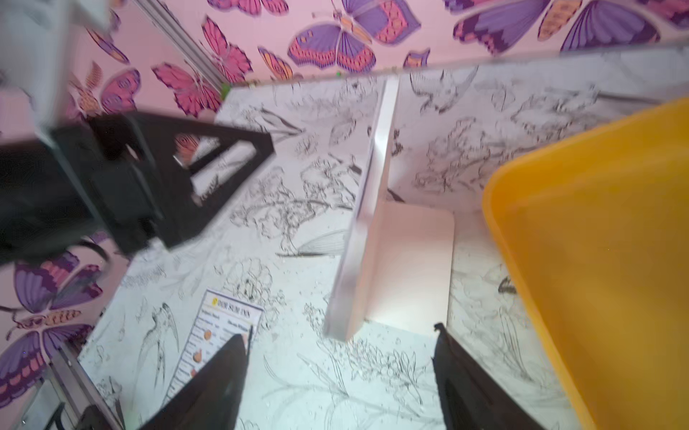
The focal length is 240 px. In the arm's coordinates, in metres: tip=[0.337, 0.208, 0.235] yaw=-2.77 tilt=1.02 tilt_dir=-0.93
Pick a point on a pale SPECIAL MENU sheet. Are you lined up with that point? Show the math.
Pale SPECIAL MENU sheet: at (228, 317)
Going straight down, the gripper lands at: (417, 351)
Offset right in the image ~ -0.298 m
Offset up in the image ~ 0.045 m
Image right, in the arm's axes = (cos(yaw), sin(yaw)) = (cos(-2.77), sin(-2.77)) = (-0.932, -0.363)
Image up, in the arm's axes = (-sin(yaw), cos(yaw)) = (0.363, -0.932)
Move = offset right * image right + offset up * image up = -0.298 * (-0.932, -0.363) + 0.045 * (0.363, -0.932) = (0.294, 0.066) m
Goal = tip + move = (0.337, 0.208) + (0.294, 0.066) = (0.631, 0.274) m
Distance to move = sqrt(0.294**2 + 0.066**2) = 0.301 m
Lined up (within 0.02 m)? 0.301 >= 0.02, so no
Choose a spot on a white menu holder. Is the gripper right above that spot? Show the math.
White menu holder: at (391, 288)
Going straight down, the gripper lands at: (417, 351)
Offset right in the image ~ -0.023 m
Offset up in the image ~ 0.066 m
Image right, in the arm's axes = (cos(yaw), sin(yaw)) = (cos(-2.77), sin(-2.77)) = (-0.932, -0.363)
Image up, in the arm's axes = (-sin(yaw), cos(yaw)) = (0.363, -0.932)
Move = offset right * image right + offset up * image up = -0.023 * (-0.932, -0.363) + 0.066 * (0.363, -0.932) = (0.045, -0.053) m
Goal = tip + move = (0.337, 0.208) + (0.045, -0.053) = (0.382, 0.155) m
Distance to move = sqrt(0.045**2 + (-0.053)**2) = 0.070 m
Lined up (within 0.02 m)? 0.070 >= 0.02, so no
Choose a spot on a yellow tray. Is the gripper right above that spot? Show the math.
Yellow tray: at (587, 203)
Going straight down, the gripper lands at: (417, 351)
Offset right in the image ~ 0.200 m
Offset up in the image ~ 0.133 m
Image right, in the arm's axes = (cos(yaw), sin(yaw)) = (cos(-2.77), sin(-2.77)) = (-0.932, -0.363)
Image up, in the arm's axes = (-sin(yaw), cos(yaw)) = (0.363, -0.932)
Move = offset right * image right + offset up * image up = 0.200 * (-0.932, -0.363) + 0.133 * (0.363, -0.932) = (-0.138, -0.197) m
Goal = tip + move = (0.337, 0.208) + (-0.138, -0.197) = (0.199, 0.011) m
Distance to move = sqrt((-0.138)**2 + (-0.197)**2) = 0.241 m
Lined up (within 0.02 m)? 0.241 >= 0.02, so no
